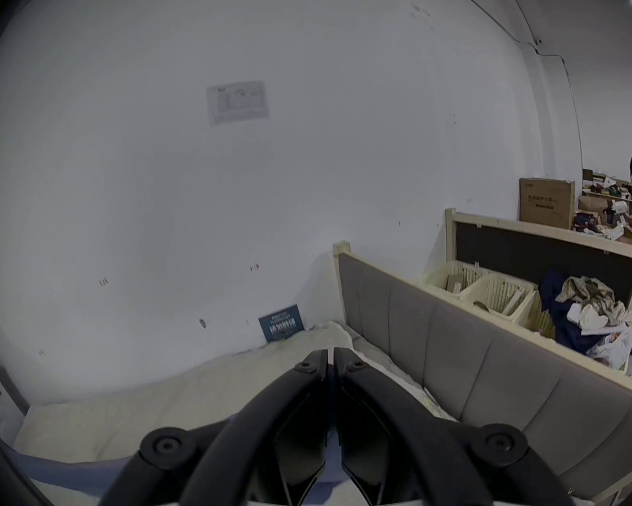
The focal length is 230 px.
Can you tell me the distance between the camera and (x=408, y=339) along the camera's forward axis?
0.553 metres

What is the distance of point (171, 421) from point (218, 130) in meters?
1.004

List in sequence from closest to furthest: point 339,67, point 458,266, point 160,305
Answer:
1. point 160,305
2. point 339,67
3. point 458,266

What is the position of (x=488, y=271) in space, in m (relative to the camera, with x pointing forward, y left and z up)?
(1.110, -1.023, -0.113)

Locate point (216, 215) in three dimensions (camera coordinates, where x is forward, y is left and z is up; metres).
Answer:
(0.772, 0.355, 0.132)

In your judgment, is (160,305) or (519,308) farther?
(519,308)

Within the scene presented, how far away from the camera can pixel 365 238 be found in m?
1.047

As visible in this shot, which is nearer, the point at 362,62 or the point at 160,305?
the point at 160,305

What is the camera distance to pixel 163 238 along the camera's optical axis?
70.8cm

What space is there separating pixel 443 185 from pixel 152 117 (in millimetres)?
1487

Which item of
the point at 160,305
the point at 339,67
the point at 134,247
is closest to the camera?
the point at 134,247

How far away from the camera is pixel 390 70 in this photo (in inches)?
35.60

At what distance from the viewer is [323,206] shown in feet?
3.045

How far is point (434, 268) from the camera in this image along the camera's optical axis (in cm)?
130.9

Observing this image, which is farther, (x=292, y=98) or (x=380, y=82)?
(x=380, y=82)

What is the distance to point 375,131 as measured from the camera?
0.948 metres

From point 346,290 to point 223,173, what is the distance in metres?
0.627

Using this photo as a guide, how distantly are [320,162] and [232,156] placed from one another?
347 mm

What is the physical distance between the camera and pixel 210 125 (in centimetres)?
68.8

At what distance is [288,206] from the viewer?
0.871 m

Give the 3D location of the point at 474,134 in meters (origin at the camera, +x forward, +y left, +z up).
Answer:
(1.271, -1.141, 0.875)

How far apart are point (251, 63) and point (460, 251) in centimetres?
151.4

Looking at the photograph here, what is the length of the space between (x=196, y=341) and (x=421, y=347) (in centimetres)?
82.3
